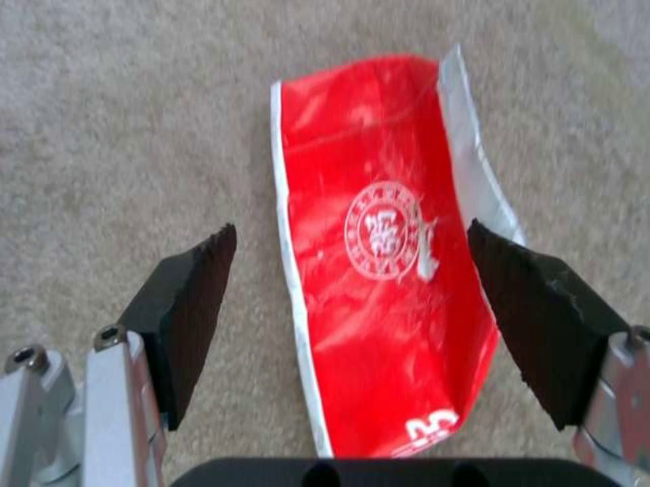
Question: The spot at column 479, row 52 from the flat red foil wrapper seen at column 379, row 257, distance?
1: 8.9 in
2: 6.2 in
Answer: 2

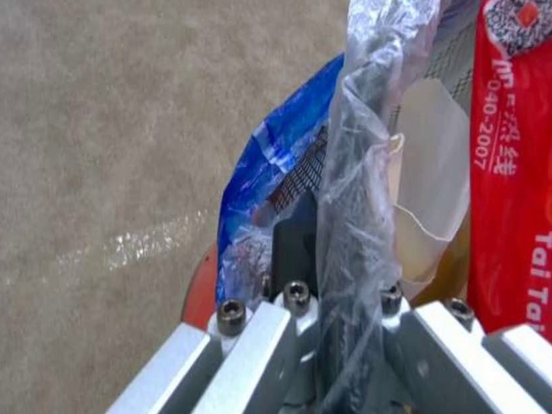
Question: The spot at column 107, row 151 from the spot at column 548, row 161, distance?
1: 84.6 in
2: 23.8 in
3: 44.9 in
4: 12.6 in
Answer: 2

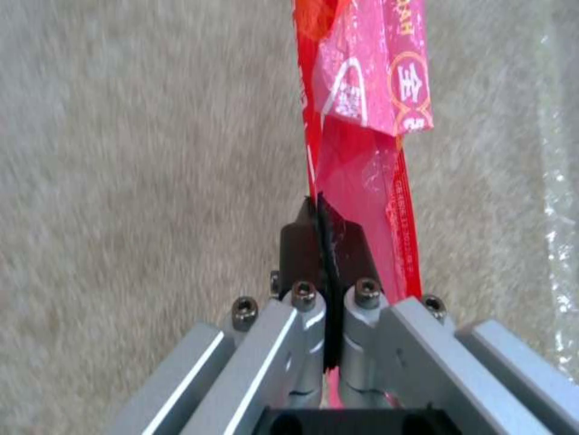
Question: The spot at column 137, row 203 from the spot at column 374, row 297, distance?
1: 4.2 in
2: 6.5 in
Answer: 2

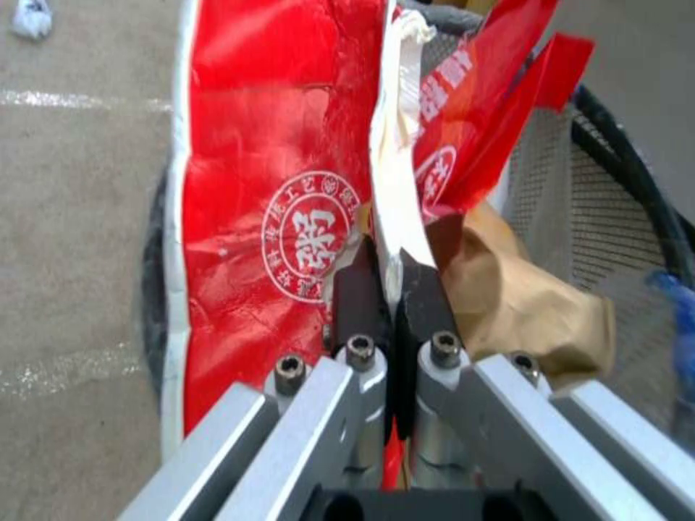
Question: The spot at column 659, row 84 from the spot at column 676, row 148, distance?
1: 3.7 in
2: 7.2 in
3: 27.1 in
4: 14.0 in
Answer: 2

